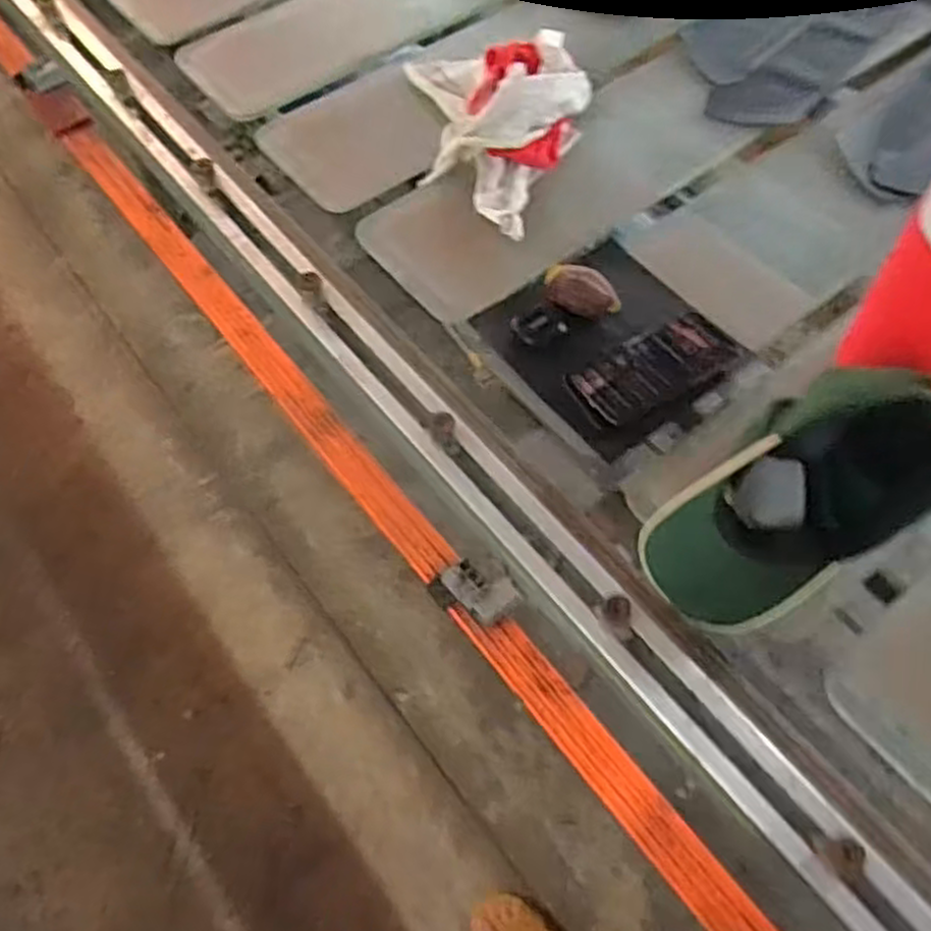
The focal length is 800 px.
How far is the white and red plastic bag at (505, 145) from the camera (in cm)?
95.9
